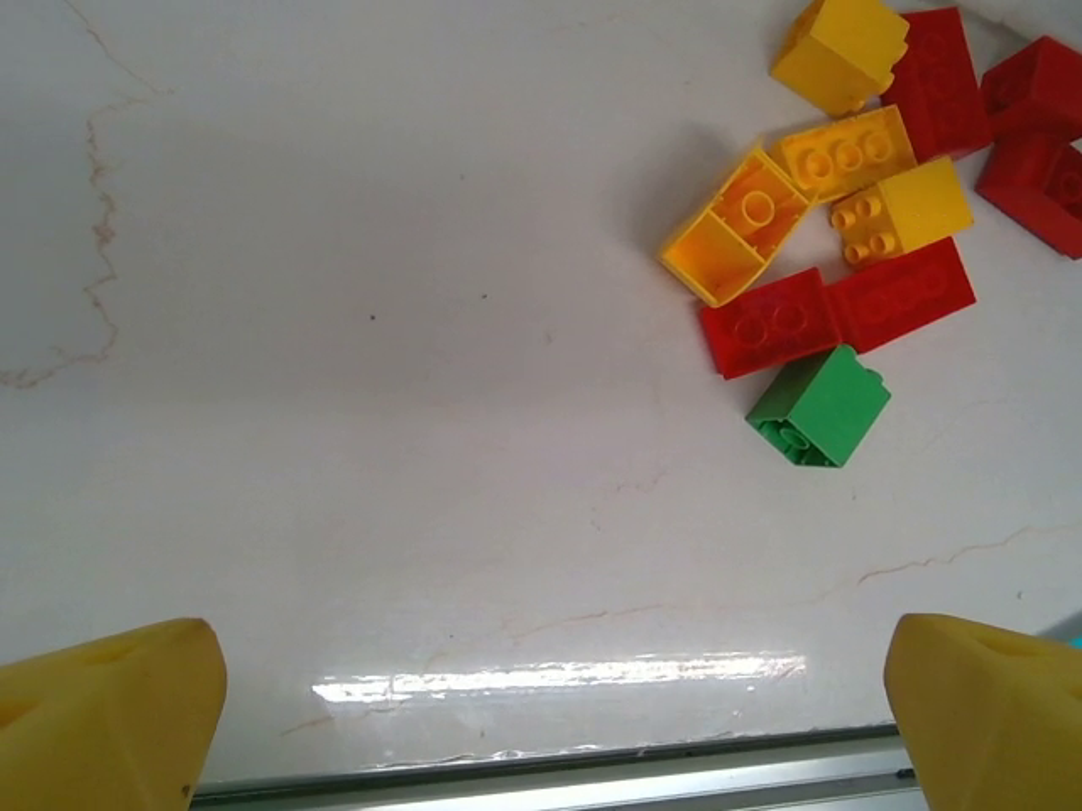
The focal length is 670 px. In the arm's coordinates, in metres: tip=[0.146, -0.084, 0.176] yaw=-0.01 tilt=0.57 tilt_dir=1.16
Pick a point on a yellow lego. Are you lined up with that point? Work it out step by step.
Yellow lego: pixel (719, 252)
Where the gripper would land: (446, 527)
Gap right in the image: about 0.100 m
Gap up in the image: about 0.102 m
Image right, in the arm's axes = (cos(yaw), sin(yaw)) = (cos(-0.01), sin(-0.01)) = (1.000, -0.010)
Image up, in the arm's axes = (-sin(yaw), cos(yaw)) = (0.010, 1.000)
Move = gap right * image right + gap up * image up = 0.100 * (1.000, -0.010) + 0.102 * (0.010, 1.000) = (0.101, 0.101) m
Target = tip + move = (0.146, -0.084) + (0.101, 0.101) = (0.247, 0.017) m
Length of the move = sqrt(0.101^2 + 0.101^2) = 0.143 m
Lined up (within 0.02 m)? 0.143 >= 0.02, so no
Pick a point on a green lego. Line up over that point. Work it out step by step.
Green lego: pixel (824, 401)
Where the gripper would land: (446, 527)
Gap right in the image: about 0.144 m
Gap up in the image: about 0.046 m
Image right, in the arm's axes = (cos(yaw), sin(yaw)) = (cos(-0.01), sin(-0.01)) = (1.000, -0.010)
Image up, in the arm's axes = (-sin(yaw), cos(yaw)) = (0.010, 1.000)
Move = gap right * image right + gap up * image up = 0.144 * (1.000, -0.010) + 0.046 * (0.010, 1.000) = (0.144, 0.045) m
Target = tip + move = (0.146, -0.084) + (0.144, 0.045) = (0.290, -0.039) m
Length of the move = sqrt(0.144^2 + 0.045^2) = 0.151 m
Lined up already (within 0.02 m)? 0.151 >= 0.02, so no
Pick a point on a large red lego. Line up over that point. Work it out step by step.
Large red lego: pixel (934, 92)
Where the gripper would land: (446, 527)
Gap right in the image: about 0.210 m
Gap up in the image: about 0.183 m
Image right, in the arm's axes = (cos(yaw), sin(yaw)) = (cos(-0.01), sin(-0.01)) = (1.000, -0.010)
Image up, in the arm's axes = (-sin(yaw), cos(yaw)) = (0.010, 1.000)
Move = gap right * image right + gap up * image up = 0.210 * (1.000, -0.010) + 0.183 * (0.010, 1.000) = (0.212, 0.181) m
Target = tip + move = (0.146, -0.084) + (0.212, 0.181) = (0.358, 0.097) m
Length of the move = sqrt(0.212^2 + 0.181^2) = 0.279 m
Lined up already (within 0.02 m)? 0.279 >= 0.02, so no
